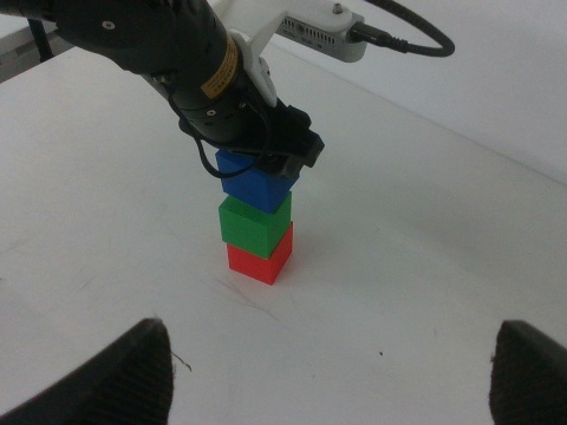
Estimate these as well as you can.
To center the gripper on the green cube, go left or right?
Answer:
left
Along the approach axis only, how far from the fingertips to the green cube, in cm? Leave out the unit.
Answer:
35.4
